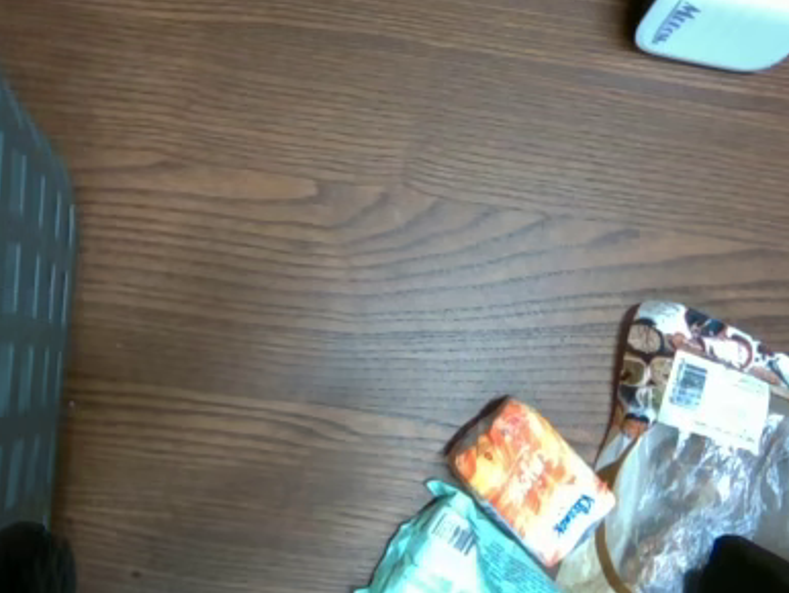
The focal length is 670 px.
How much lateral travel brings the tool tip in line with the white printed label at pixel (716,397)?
6.8 in right.
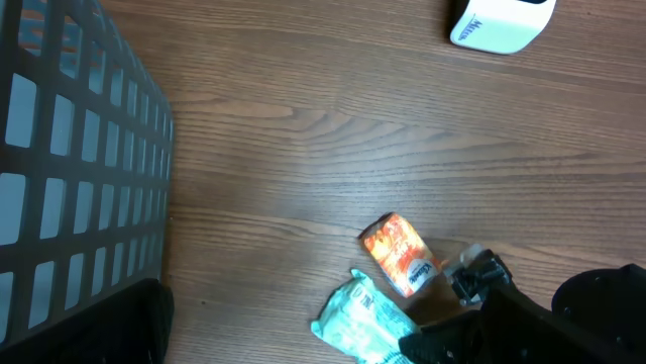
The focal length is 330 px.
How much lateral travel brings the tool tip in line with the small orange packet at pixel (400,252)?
3.1 in right.
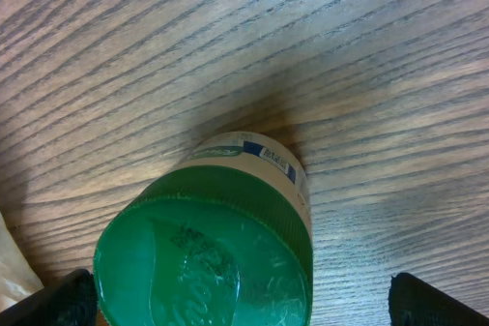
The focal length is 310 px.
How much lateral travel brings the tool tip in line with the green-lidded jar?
0.5 in left.
